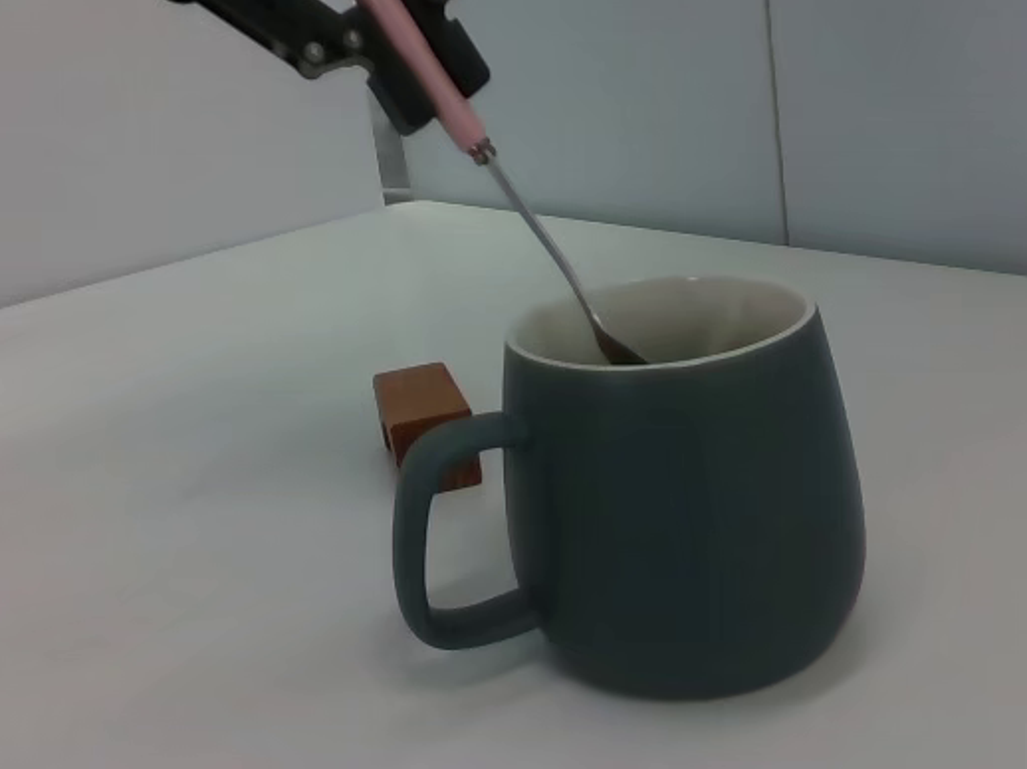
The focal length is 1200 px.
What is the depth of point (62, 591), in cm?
40.0
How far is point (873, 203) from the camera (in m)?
0.642
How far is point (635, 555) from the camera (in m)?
0.281
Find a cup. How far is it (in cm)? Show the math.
Location: (684, 502)
Edge pixels: (397, 488), (859, 488)
Apparent span = 859 - 397 = 462 px
Real span ≈ 11.4 cm
Distance = focal length · real span / apparent span = 1200 · 11.4 / 462 = 29.6 cm
